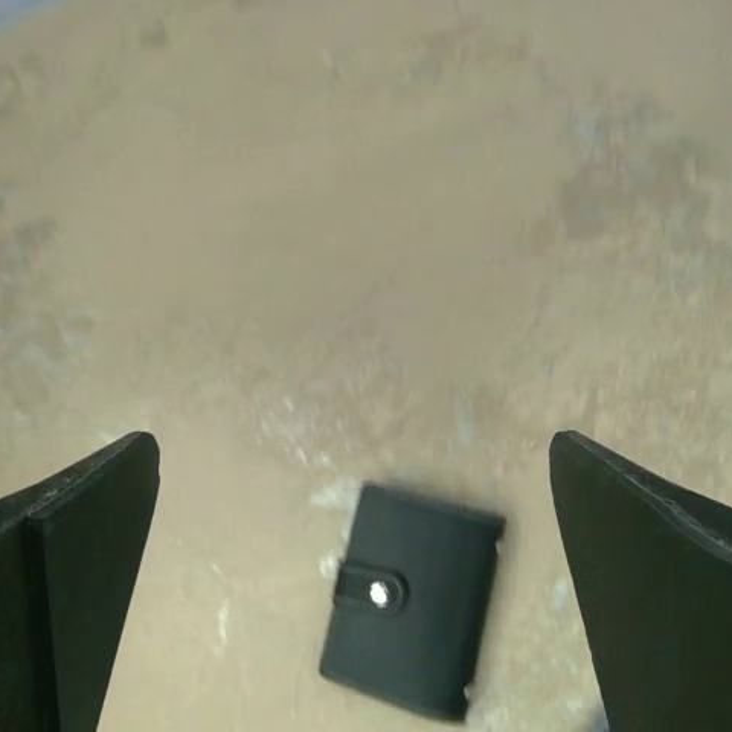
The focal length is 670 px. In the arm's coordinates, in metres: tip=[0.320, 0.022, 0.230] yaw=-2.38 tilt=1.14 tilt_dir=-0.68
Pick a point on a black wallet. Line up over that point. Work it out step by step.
Black wallet: pixel (417, 571)
Spot straight below the gripper: (466, 493)
Gap right in the picture ≈ -0.024 m
Gap up in the picture ≈ -0.039 m
Picture right, in the arm's axes = (cos(yaw), sin(yaw)) = (cos(-2.38), sin(-2.38)) = (-0.724, -0.690)
Picture up, in the arm's axes = (-sin(yaw), cos(yaw)) = (0.690, -0.724)
Move = gap right × picture right + gap up × picture up = -0.024 × (-0.724, -0.690) + (-0.039) × (0.690, -0.724) = (-0.010, 0.045) m
Goal = tip + move = (0.320, 0.022) + (-0.010, 0.045) = (0.310, 0.067) m
Distance to move = √((-0.010)² + 0.045²) = 0.046 m
Lined up already (within 0.02 m)? 0.046 ≥ 0.02, so no
